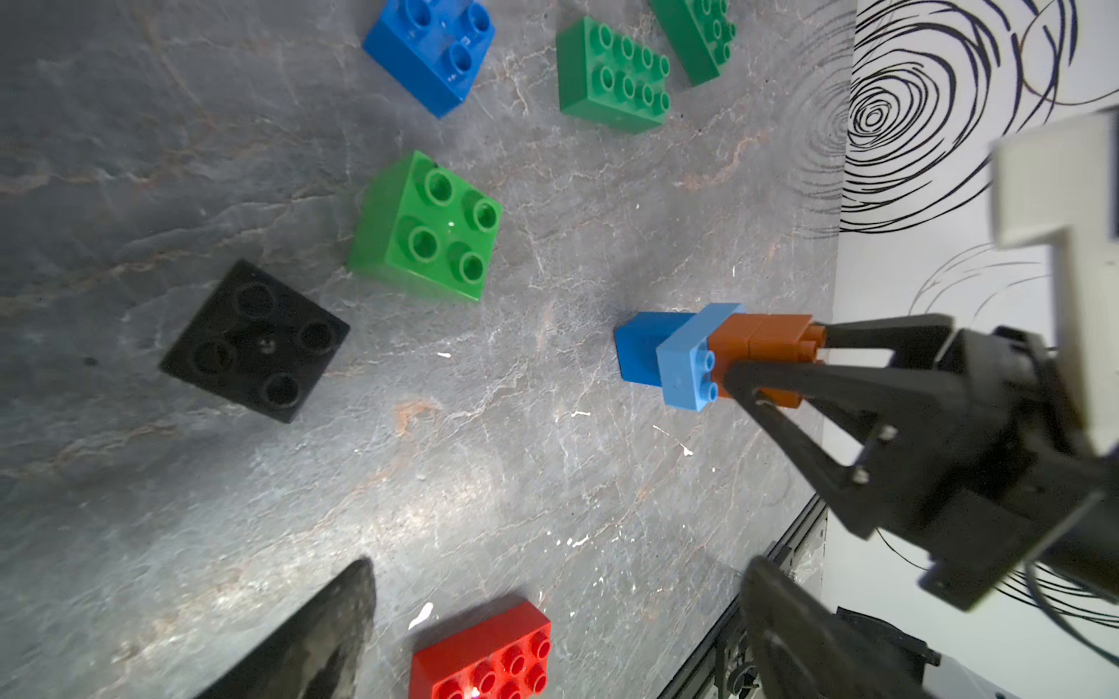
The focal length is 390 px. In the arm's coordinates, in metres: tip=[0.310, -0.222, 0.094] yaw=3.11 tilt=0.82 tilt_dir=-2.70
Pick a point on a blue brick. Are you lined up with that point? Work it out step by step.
Blue brick: at (685, 360)
Where the gripper would land if lowered vertically: (407, 467)
Error right in the image ~ 0.116 m
Error up in the image ~ 0.035 m
Image right, in the arm's axes = (cos(yaw), sin(yaw)) = (cos(3.11), sin(3.11)) = (-1.000, 0.032)
Image up, in the arm's axes = (-sin(yaw), cos(yaw)) = (-0.032, -1.000)
Move = error right * image right + error up * image up = 0.116 * (-1.000, 0.032) + 0.035 * (-0.032, -1.000) = (-0.117, -0.031) m
Goal = tip + move = (0.310, -0.222) + (-0.117, -0.031) = (0.193, -0.253) m
Distance to move = sqrt((-0.117)**2 + (-0.031)**2) = 0.121 m
Lined up (within 0.02 m)? 0.121 >= 0.02, so no
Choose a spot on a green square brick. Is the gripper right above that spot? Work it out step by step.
Green square brick: at (612, 71)
Where the gripper would land if lowered vertically: (407, 467)
Error right in the image ~ 0.099 m
Error up in the image ~ 0.164 m
Image right, in the arm's axes = (cos(yaw), sin(yaw)) = (cos(3.11), sin(3.11)) = (-1.000, 0.032)
Image up, in the arm's axes = (-sin(yaw), cos(yaw)) = (-0.032, -1.000)
Move = error right * image right + error up * image up = 0.099 * (-1.000, 0.032) + 0.164 * (-0.032, -1.000) = (-0.104, -0.161) m
Goal = tip + move = (0.310, -0.222) + (-0.104, -0.161) = (0.206, -0.383) m
Distance to move = sqrt((-0.104)**2 + (-0.161)**2) = 0.192 m
Lined up (within 0.02 m)? 0.192 >= 0.02, so no
